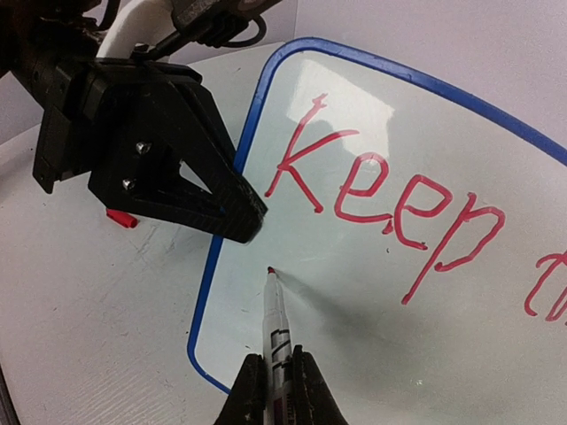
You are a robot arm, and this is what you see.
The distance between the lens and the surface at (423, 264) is 0.110 m.
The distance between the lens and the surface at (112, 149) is 0.124 m.
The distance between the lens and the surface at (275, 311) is 0.110 m.
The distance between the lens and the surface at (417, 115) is 0.098 m.
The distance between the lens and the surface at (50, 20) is 0.113 m.
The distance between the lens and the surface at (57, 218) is 0.289 m.
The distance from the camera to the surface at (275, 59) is 0.114 m.
